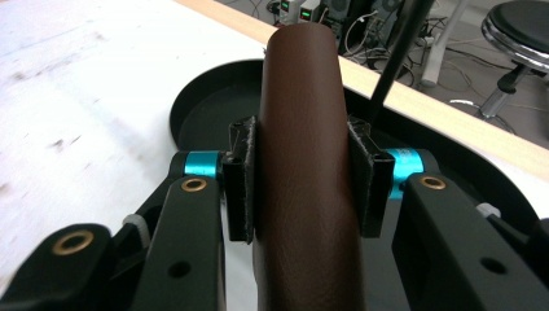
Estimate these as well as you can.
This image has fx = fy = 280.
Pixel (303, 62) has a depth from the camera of 4 inches.
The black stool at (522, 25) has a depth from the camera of 28 inches.
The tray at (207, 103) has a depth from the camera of 11 inches.
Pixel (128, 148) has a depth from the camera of 10 inches.
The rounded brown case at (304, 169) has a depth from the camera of 4 inches.
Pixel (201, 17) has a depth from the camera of 16 inches.
